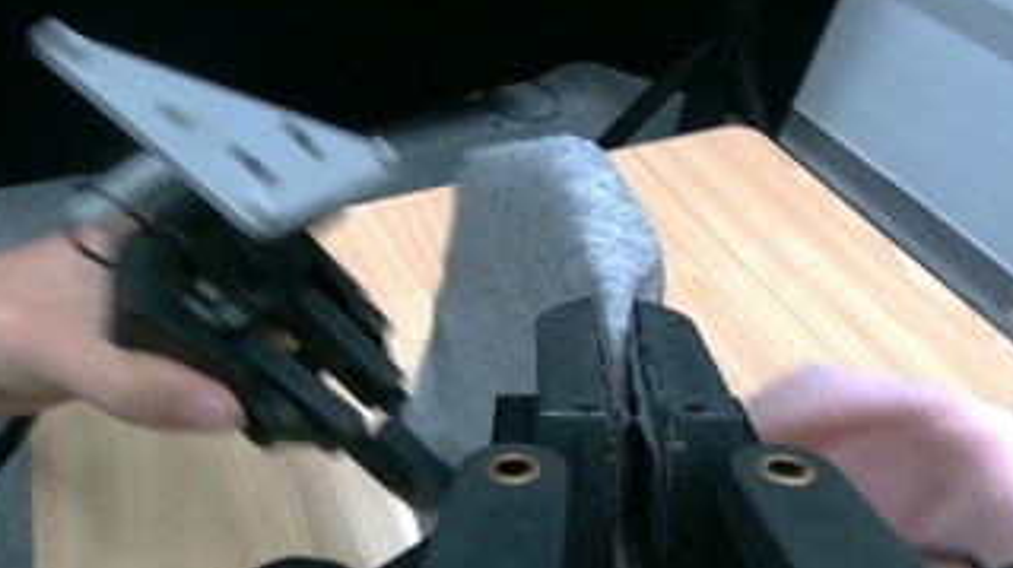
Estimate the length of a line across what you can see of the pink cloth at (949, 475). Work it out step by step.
Actual span ≈ 4.1 cm
Endpoints: (930, 543), (973, 397)
Span in pixels = √((973 - 930)² + (543 - 397)²) = 152 px
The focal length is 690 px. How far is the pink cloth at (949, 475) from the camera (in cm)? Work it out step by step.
Distance from the camera = focal length × actual span / span in pixels = 690 × 4.1 / 152 = 18.6 cm
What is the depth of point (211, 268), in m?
0.219
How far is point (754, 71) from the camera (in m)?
1.479
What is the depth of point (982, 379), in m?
0.463
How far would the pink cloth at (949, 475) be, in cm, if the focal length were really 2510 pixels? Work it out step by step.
Distance from the camera = focal length × actual span / span in pixels = 2510 × 4.1 / 152 = 67.7 cm
